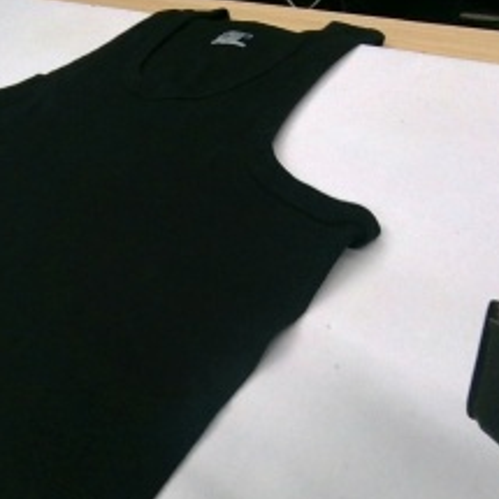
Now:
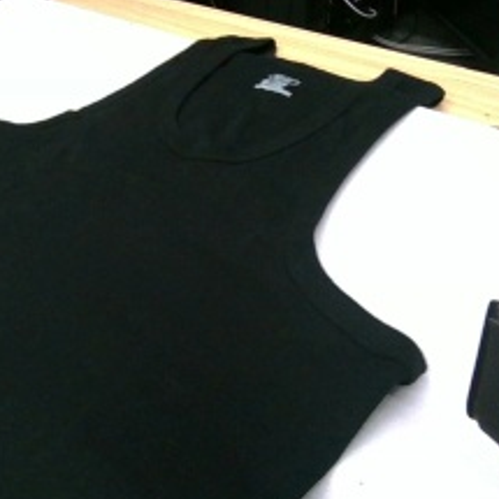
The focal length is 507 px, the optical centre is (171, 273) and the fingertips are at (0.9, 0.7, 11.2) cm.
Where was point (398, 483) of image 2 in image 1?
[361, 322]
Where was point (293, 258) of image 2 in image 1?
[254, 162]
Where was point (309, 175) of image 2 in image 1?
[266, 100]
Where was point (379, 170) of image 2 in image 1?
[329, 93]
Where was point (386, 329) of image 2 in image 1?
[341, 204]
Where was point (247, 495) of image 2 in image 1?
[223, 344]
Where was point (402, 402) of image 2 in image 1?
[360, 260]
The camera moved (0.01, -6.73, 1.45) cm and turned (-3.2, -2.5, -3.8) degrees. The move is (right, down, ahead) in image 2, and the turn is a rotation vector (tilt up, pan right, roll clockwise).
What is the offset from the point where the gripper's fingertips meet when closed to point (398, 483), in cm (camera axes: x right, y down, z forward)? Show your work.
Match in image 1: (361, 322)
Lens distortion: small
Without the rotation = (361, 322) rotated by (3.2, 2.5, 3.8) degrees = (383, 308)
Shift in y = 308 − 483 = -175 px
Pixels from centre = 308 − 273 = 35 px
Depth = (focal length × move down − pixels from centre × move ahead) ÷ shift = (507 × (-6.73) − 35 × 1.45) ÷ (-175) = (-3412.11 − 50.75) ÷ (-175) = -3462.86 ÷ (-175) = 19.8 cm
Right of the camera ≈ 9.0 cm
Down from the camera ≈ 8.3 cm
Offset = (right, down, depth) − fingertips = (9.0, 8.3, 19.8) − (0.9, 0.7, 11.2) = (8.1, 7.6, 8.6) cm
Between the fingers? no
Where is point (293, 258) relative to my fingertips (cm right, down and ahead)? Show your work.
Match in image 1: (254, 162)
Lens distortion: small
Without the rotation = (254, 162) rotated by (3.2, 2.5, 3.8) degrees = (287, 138)
Shift in y = 138 − 258 = -120 px
Pixels from centre = 138 − 273 = -135 px
Depth = (focal length × move down − pixels from centre × move ahead) ÷ shift = (507 × (-6.73) − (-135) × 1.45) ÷ (-120) = (-3412.11 − (-195.75)) ÷ (-120) = -3216.36 ÷ (-120) = 26.8 cm
Right of the camera = (x − centre x) × depth ÷ focal length = (293 − 171) × 26.8 ÷ 507 = 6.4 cm
Down from the camera = (y − centre y) × depth ÷ focal length = (258 − 273) × 26.8 ÷ 507 = -0.8 cm
Offset = (right, down, depth) − fingertips = (6.4, -0.8, 26.8) − (0.9, 0.7, 11.2) = (5.5, -1.5, 15.6) cm
Between the fingers? no
